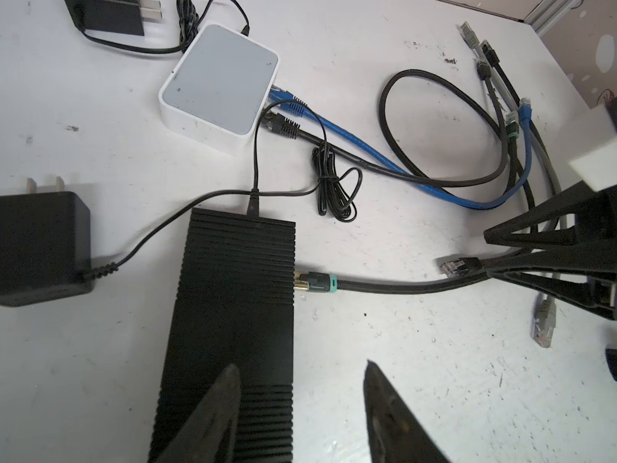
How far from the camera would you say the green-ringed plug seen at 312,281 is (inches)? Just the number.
7.0

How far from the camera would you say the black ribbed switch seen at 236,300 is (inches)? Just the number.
5.7

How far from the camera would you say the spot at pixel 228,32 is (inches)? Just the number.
8.7

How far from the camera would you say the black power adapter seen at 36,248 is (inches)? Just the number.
4.8

